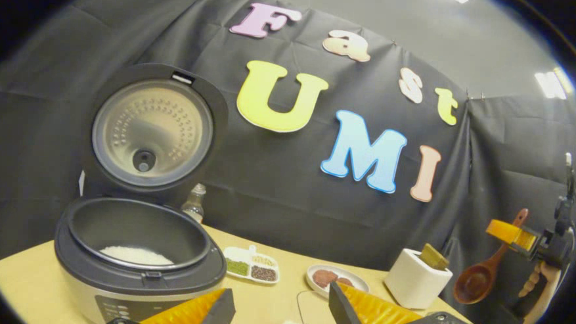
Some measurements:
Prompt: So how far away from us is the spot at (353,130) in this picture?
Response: 84.9 cm

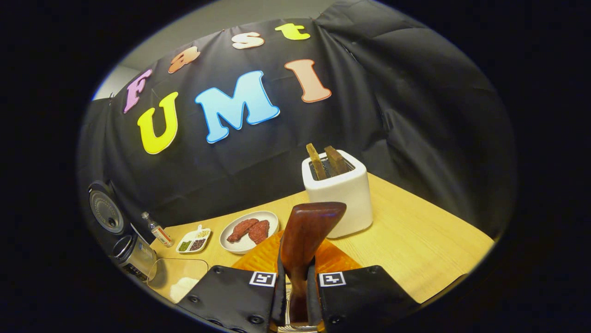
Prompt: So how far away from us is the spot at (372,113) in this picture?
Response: 65.1 cm

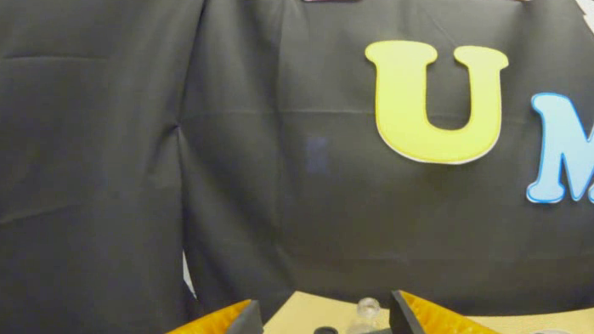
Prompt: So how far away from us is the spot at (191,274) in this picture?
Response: 79.3 cm

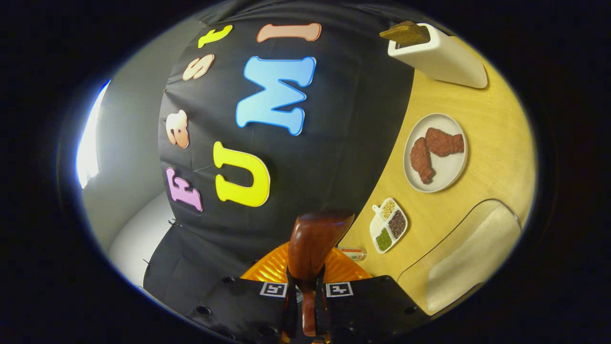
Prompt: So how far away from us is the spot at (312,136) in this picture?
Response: 55.2 cm

